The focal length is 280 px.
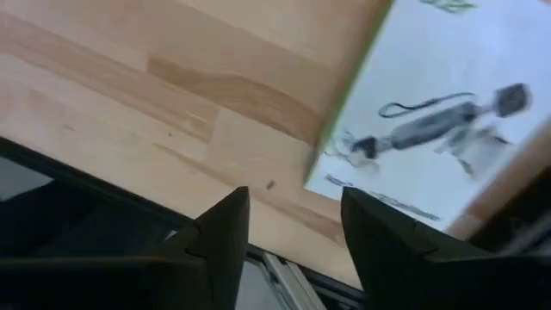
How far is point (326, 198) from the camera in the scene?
18.3 centimetres

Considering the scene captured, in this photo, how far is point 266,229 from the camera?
20.9cm

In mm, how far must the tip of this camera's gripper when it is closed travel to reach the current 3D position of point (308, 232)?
101

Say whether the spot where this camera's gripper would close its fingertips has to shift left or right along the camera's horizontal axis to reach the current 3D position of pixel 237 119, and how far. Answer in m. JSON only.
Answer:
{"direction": "left", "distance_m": 0.033}

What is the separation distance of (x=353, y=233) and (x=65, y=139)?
0.706 feet

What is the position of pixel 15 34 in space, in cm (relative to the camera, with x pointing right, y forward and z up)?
(-15.7, 16.9, 7.3)

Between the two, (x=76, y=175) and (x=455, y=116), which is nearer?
(x=455, y=116)

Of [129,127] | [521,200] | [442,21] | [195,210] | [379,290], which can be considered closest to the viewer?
[379,290]

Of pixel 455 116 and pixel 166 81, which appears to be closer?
pixel 455 116

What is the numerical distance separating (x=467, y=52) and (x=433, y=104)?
0.024 m

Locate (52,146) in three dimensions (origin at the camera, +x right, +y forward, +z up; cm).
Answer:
(-16.9, 21.1, 0.6)

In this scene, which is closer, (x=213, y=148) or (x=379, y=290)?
(x=379, y=290)

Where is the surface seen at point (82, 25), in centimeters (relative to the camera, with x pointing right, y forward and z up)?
(-10.9, 15.8, 7.3)

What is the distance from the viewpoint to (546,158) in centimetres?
14.0

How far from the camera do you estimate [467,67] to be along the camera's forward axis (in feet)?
0.383

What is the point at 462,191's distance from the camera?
5.68 inches

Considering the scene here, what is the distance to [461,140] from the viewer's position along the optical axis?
0.131 meters

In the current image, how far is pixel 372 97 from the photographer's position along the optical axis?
131mm

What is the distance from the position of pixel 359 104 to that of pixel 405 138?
0.029 meters

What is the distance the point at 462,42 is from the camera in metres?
0.113

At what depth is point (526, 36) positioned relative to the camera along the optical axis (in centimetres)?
10.8

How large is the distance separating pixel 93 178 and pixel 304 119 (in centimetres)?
17.5

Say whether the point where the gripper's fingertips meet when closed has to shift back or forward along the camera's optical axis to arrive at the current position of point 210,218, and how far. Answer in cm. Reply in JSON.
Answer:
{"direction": "back", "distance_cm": 3.2}

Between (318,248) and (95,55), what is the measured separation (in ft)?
0.637

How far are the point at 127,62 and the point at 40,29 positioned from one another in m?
0.056

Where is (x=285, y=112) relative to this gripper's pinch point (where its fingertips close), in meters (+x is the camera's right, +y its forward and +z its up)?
(-0.004, 0.051, 0.042)

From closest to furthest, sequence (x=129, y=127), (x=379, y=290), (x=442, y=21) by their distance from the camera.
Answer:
(x=379, y=290), (x=442, y=21), (x=129, y=127)
